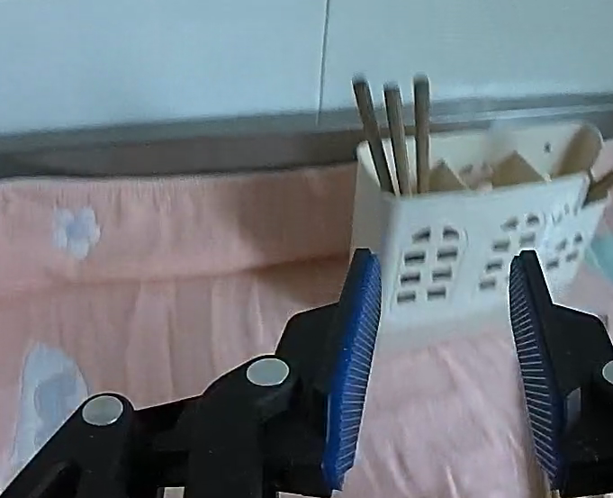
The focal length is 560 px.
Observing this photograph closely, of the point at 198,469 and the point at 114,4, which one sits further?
the point at 114,4

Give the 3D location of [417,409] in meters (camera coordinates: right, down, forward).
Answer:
(0.070, 0.112, 0.367)

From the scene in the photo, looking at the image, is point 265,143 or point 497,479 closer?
point 497,479

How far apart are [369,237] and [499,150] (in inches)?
4.75

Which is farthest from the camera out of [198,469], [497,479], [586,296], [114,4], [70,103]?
[586,296]

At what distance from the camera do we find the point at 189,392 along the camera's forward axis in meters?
0.37

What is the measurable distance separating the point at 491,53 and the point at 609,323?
0.841 ft

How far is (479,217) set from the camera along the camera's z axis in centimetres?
33.1

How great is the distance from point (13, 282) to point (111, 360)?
0.383 ft

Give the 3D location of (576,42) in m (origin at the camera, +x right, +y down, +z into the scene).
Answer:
(0.248, -0.188, 0.444)

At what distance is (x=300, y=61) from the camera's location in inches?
16.02

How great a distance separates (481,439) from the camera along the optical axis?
346 millimetres

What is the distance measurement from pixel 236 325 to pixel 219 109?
164 mm

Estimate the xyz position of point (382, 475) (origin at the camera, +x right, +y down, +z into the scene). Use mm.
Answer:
(39, 145, 329)

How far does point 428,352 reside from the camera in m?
0.40

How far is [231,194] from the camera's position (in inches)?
16.69

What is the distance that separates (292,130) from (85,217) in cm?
18.0

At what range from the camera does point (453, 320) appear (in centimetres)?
39.9

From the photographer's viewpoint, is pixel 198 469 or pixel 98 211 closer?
pixel 198 469

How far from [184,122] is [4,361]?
0.24 metres

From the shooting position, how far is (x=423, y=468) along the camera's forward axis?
33.2 cm

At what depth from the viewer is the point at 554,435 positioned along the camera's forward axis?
7.1 centimetres

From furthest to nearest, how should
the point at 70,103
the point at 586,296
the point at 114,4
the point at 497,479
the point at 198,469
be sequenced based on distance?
the point at 586,296 → the point at 70,103 → the point at 114,4 → the point at 497,479 → the point at 198,469
